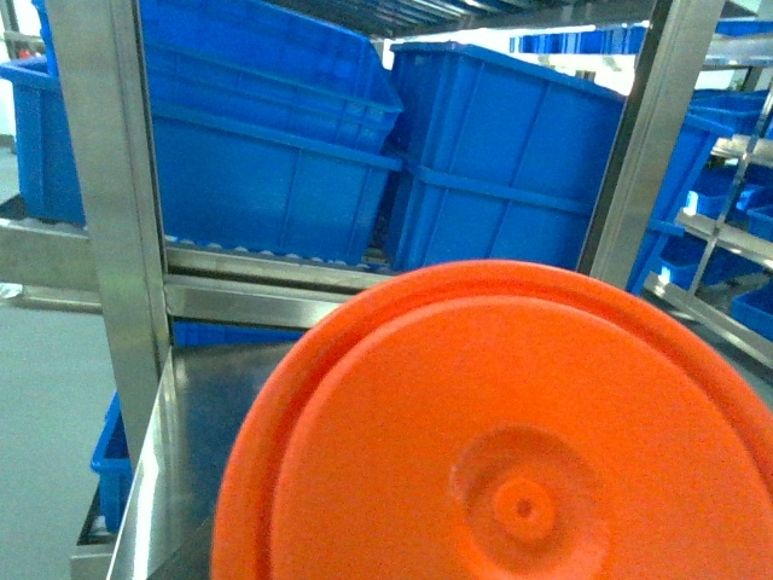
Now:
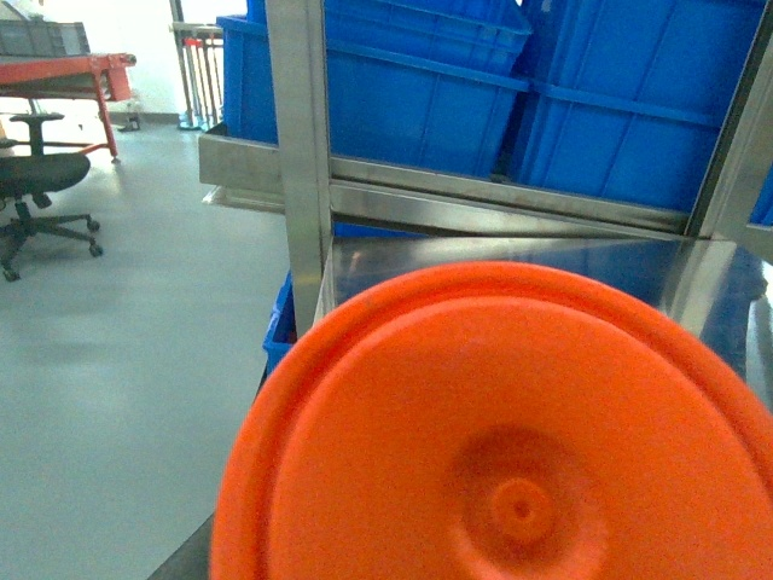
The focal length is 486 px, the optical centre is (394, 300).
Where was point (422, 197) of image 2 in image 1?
[285, 295]
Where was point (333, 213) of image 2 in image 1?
[173, 316]
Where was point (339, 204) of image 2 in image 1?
[181, 306]
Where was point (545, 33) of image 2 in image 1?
[417, 112]
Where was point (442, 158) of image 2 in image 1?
[309, 240]
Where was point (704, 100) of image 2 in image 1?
[574, 189]
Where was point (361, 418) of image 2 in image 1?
moved
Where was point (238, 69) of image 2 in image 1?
[34, 134]
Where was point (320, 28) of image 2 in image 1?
[139, 99]
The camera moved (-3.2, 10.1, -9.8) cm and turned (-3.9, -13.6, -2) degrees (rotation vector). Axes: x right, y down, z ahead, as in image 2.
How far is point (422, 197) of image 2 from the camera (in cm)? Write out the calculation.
In image 1: (285, 295)
Lens distortion: small
Without the rotation = (285, 295) rotated by (3.9, 13.6, 2) degrees = (403, 260)
Shift in y = 260 − 197 = 63 px
Pixels from centre = 260 − 300 = -40 px
Depth = (focal length × move down − pixels from centre × move ahead) ÷ shift = (486 × 10.1 − (-40) × (-9.8)) ÷ 63 = (4908.6 − 392) ÷ 63 = 4516.6 ÷ 63 = 71.7 cm
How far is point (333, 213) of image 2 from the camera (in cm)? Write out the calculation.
In image 1: (173, 316)
Lens distortion: small
Without the rotation = (173, 316) rotated by (3.9, 13.6, 2) degrees = (301, 278)
Shift in y = 278 − 213 = 65 px
Pixels from centre = 278 − 300 = -22 px
Depth = (focal length × move down − pixels from centre × move ahead) ÷ shift = (486 × 10.1 − (-22) × (-9.8)) ÷ 65 = (4908.6 − 215.6) ÷ 65 = 4693 ÷ 65 = 72.2 cm
